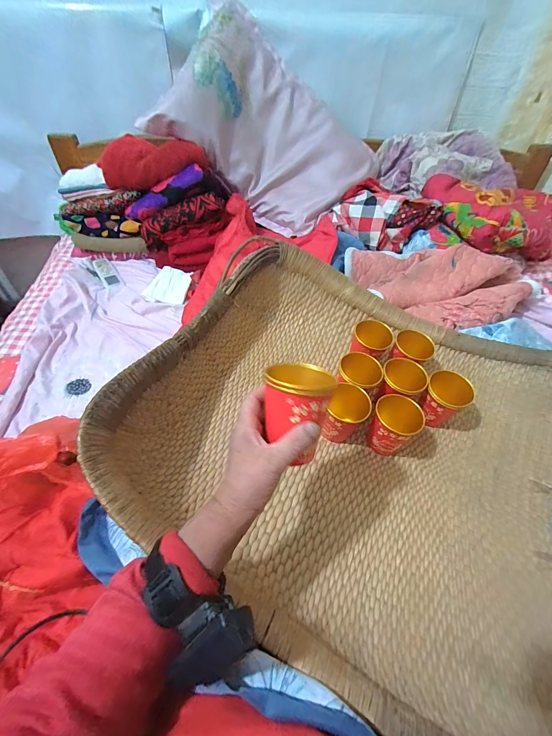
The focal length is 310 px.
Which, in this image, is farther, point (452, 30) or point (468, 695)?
point (452, 30)

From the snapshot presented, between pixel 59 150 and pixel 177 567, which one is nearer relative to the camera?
pixel 177 567

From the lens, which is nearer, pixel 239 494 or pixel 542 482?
pixel 239 494

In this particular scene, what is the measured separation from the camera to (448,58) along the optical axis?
1055 mm

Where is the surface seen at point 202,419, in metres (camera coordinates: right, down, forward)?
(-0.121, 0.086, 0.519)

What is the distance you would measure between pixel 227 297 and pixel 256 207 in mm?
683

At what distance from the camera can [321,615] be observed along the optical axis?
0.363 m

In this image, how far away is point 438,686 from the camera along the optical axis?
0.324m

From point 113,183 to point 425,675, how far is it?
1.260 metres

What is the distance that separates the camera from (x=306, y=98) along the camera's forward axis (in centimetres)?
100.5

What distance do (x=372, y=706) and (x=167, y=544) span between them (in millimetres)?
231

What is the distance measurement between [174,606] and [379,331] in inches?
19.65

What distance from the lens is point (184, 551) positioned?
0.847ft

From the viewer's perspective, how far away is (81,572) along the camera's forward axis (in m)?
0.410

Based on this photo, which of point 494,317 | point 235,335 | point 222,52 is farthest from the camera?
point 222,52

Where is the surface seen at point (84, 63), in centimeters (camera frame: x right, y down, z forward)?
(-68.1, -108.0, 111.4)

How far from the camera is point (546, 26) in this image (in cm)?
102.5

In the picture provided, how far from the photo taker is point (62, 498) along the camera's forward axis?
18.36 inches

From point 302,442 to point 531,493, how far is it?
0.419 metres

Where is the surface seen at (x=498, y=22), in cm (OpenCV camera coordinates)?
(71.5, -111.0, 100.7)

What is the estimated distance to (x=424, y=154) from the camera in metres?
1.043

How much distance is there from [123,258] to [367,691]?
1.143 m

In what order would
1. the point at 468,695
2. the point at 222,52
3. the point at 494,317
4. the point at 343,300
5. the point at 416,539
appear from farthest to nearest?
the point at 222,52 > the point at 494,317 > the point at 343,300 > the point at 416,539 > the point at 468,695
